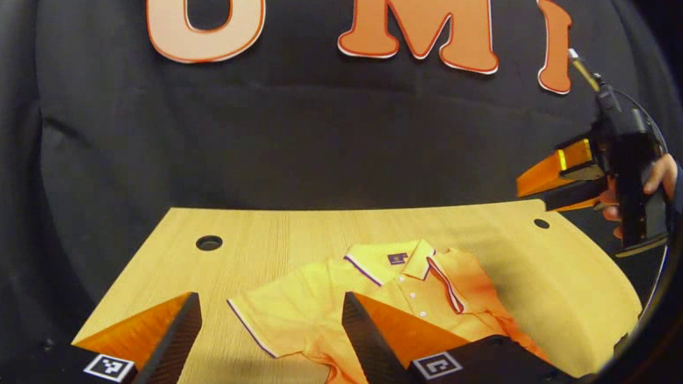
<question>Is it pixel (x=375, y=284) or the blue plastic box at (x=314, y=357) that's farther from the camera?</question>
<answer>Blue plastic box not found.</answer>
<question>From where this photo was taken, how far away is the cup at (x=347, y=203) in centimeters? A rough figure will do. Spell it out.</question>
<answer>Cup not found.</answer>
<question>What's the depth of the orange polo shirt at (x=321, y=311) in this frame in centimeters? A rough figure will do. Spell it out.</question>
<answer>Forty centimetres.</answer>
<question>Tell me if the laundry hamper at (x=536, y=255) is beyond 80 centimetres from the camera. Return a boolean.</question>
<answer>Not in frame.</answer>
